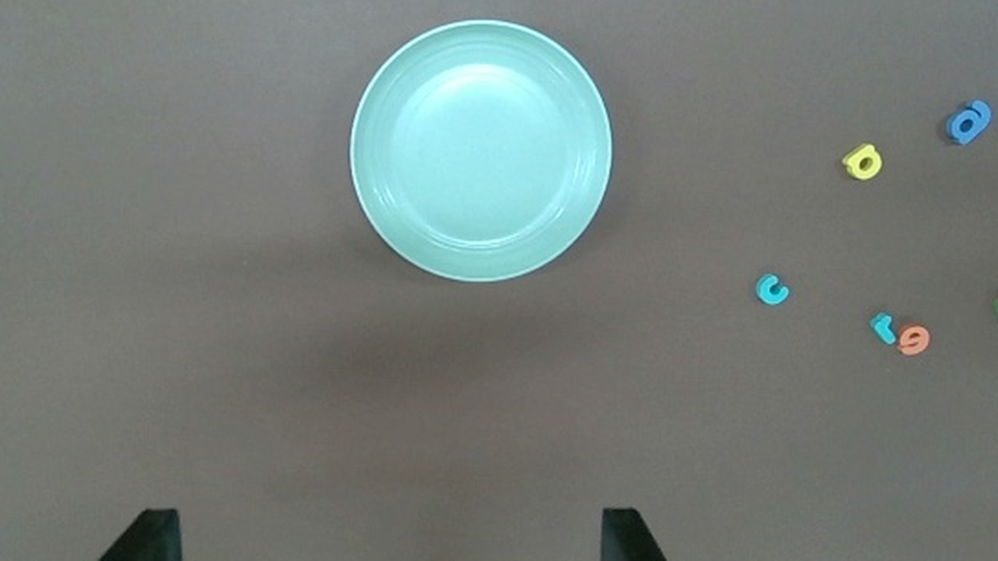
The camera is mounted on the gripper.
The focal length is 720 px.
The gap between the jaw tips and the green plate @ 479,135 is about 423 millimeters.
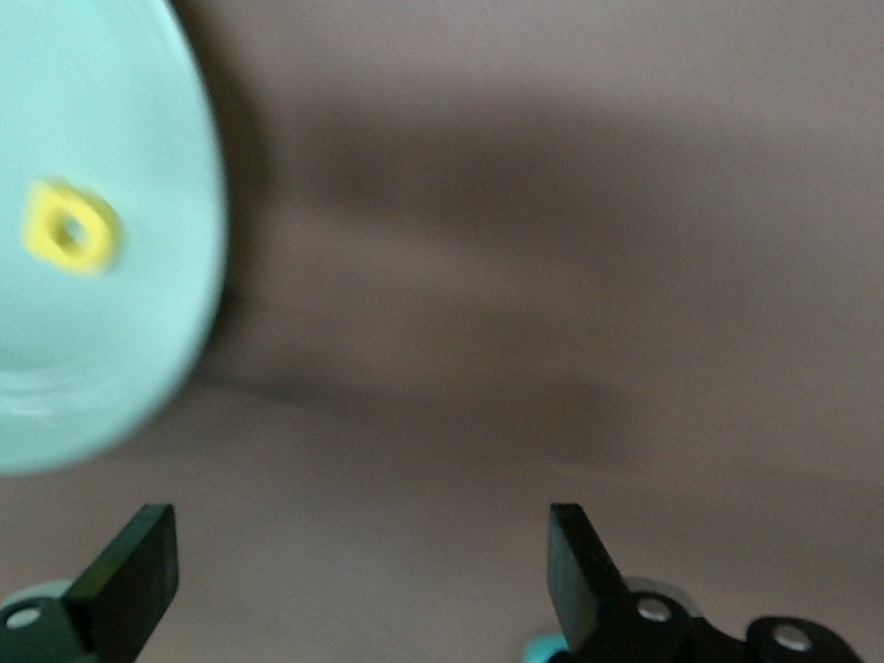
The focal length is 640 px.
The gap between the jaw tips and the green plate @ 36,66 is about 153 millimeters.
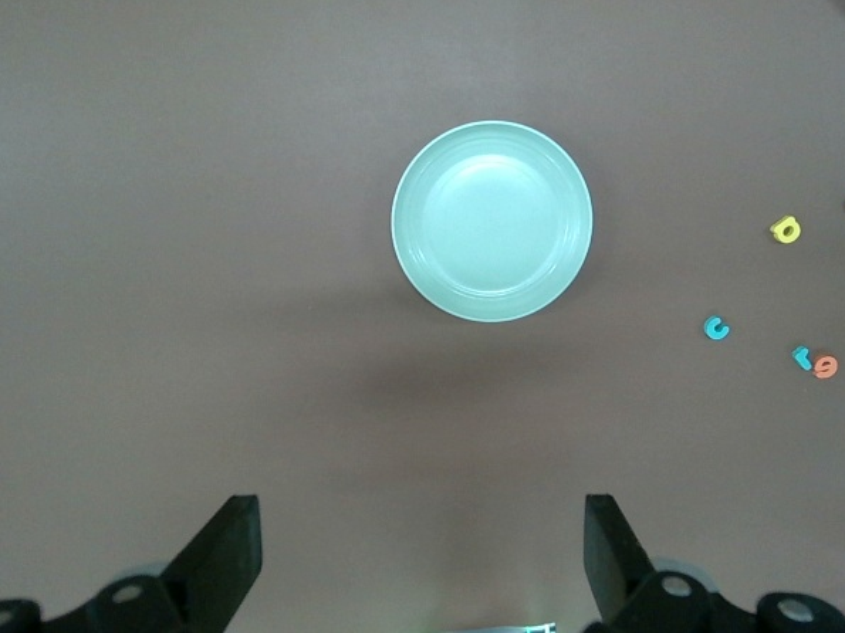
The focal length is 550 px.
The gap between the jaw tips and the green plate @ 490,210 is about 423 millimeters.
